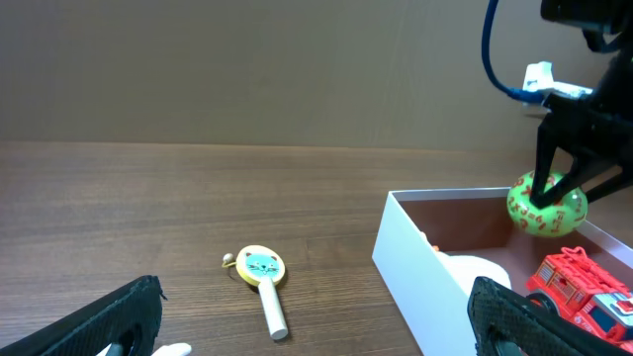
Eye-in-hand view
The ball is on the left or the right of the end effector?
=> right
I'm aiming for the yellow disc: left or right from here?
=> left
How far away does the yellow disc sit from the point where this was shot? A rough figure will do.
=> 32 cm
